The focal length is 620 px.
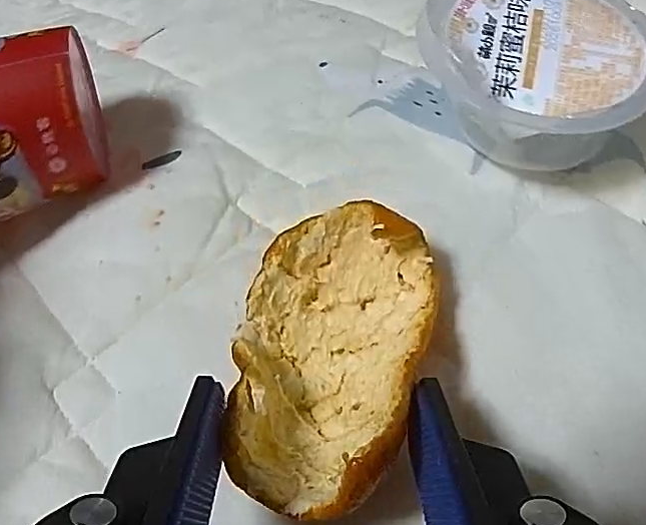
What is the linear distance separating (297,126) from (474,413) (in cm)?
11.3

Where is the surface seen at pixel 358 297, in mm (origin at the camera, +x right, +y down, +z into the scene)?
(7, 7, 129)

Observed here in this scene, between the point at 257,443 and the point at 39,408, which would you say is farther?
the point at 39,408

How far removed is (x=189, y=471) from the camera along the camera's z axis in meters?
0.09

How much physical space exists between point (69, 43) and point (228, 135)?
63 millimetres

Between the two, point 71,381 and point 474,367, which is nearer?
point 474,367

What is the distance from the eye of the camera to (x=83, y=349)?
16.9cm

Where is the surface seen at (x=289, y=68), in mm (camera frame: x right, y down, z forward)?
(-12, -72, 222)

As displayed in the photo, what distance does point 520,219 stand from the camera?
16.1 cm

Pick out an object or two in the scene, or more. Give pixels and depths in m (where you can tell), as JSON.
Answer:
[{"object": "orange peel", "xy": [330, 354], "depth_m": 0.123}, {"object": "clear lidded food tub", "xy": [545, 72]}]

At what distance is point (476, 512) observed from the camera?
8.2 cm

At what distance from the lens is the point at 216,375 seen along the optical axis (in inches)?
6.12

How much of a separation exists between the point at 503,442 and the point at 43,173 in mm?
157

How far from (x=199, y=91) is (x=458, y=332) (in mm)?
140

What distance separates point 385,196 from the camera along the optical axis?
0.18m

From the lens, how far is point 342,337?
125 mm

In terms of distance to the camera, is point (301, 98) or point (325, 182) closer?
point (325, 182)

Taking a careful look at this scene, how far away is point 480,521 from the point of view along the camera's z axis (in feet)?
0.26
